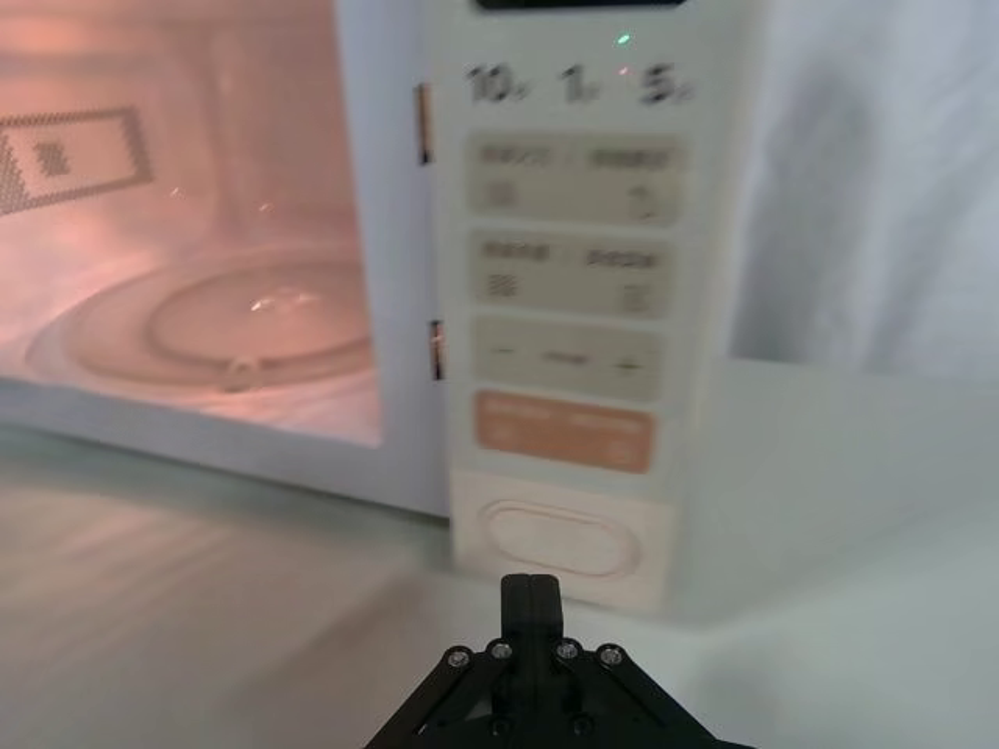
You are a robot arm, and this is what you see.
Prompt: What's the end-to-end length of the orange key at (561,434)?
Response: 5.7 centimeters.

Prompt: How far apart are the orange key at (561,434) and the oval cream button at (561,540) in real space, point to point?
Response: 4.5 centimeters.

